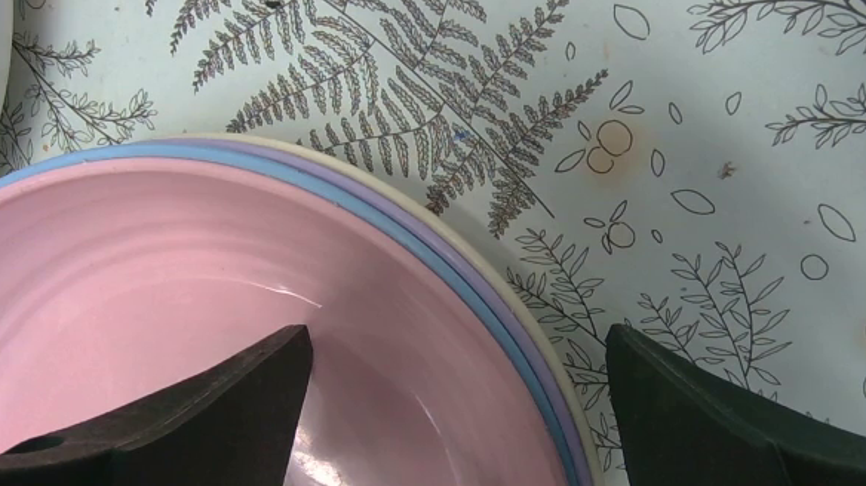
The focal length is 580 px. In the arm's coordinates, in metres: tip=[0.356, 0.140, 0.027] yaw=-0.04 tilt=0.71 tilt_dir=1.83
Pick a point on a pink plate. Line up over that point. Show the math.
Pink plate: pixel (137, 271)
Going straight down, the gripper lands at: (456, 339)
Gap right in the picture ≈ -0.080 m
Gap up in the picture ≈ 0.017 m
Picture right, in the arm's axes = (cos(yaw), sin(yaw)) = (cos(-0.04), sin(-0.04)) = (0.999, -0.040)
Picture up, in the arm's axes = (-sin(yaw), cos(yaw)) = (0.040, 0.999)
Move = gap right × picture right + gap up × picture up = -0.080 × (0.999, -0.040) + 0.017 × (0.040, 0.999) = (-0.079, 0.020) m
New position = tip + move = (0.356, 0.140) + (-0.079, 0.020) = (0.277, 0.160) m
Length of the move = √((-0.079)² + 0.020²) = 0.081 m
Lined up already (within 0.02 m)? 0.081 ≥ 0.02, so no
